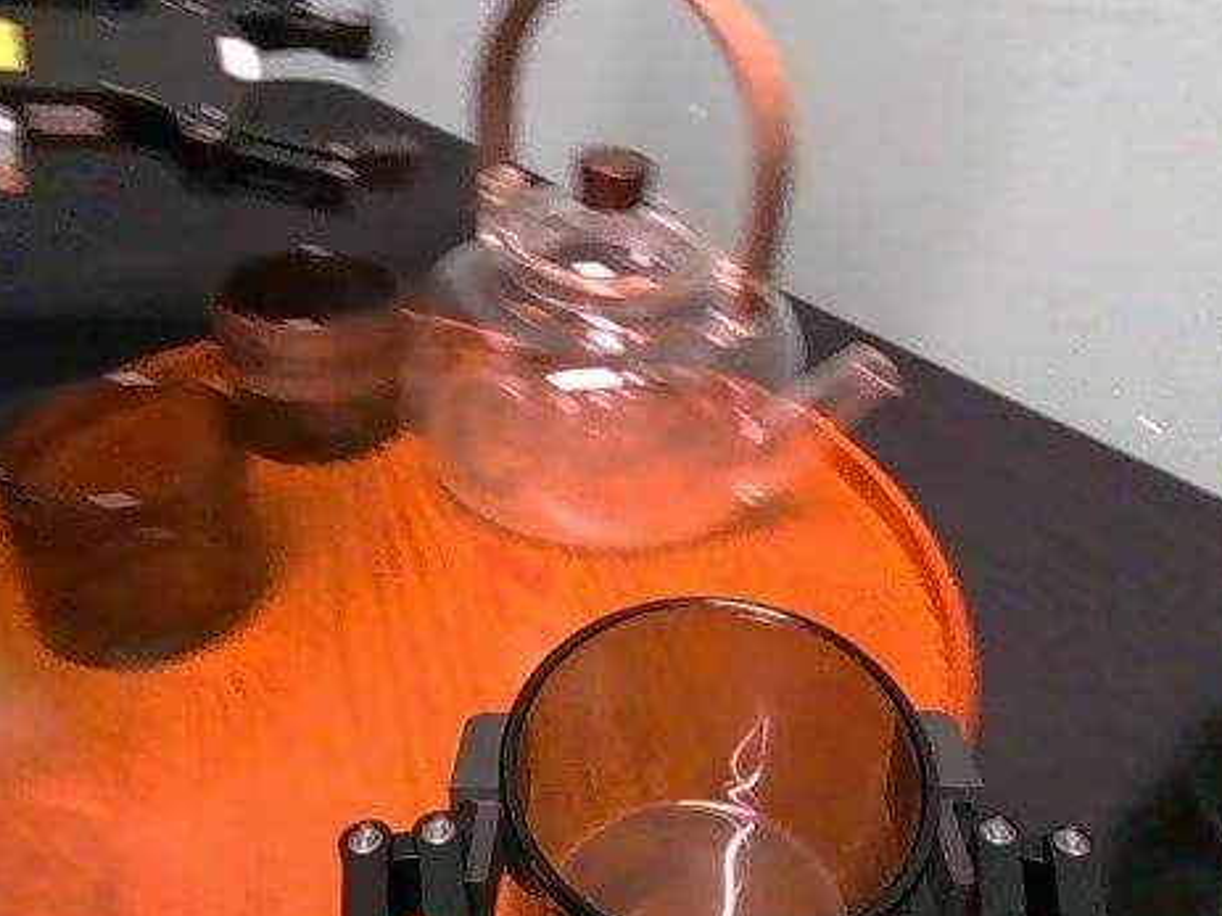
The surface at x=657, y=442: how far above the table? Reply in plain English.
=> It's 52 mm up.
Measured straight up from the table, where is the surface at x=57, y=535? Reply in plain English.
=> Its height is 54 mm.
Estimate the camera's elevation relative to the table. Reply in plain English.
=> The camera is at 230 mm.
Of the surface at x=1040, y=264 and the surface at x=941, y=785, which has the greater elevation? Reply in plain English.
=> The surface at x=941, y=785 is higher.
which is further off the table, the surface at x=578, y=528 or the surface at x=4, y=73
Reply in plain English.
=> The surface at x=4, y=73 is higher.
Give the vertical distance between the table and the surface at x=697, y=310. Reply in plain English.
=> Its height is 88 mm.
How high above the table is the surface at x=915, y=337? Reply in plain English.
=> It's 0 mm up.
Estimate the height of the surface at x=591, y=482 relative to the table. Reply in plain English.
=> Its height is 36 mm.
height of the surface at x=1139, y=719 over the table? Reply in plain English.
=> It's 0 mm up.
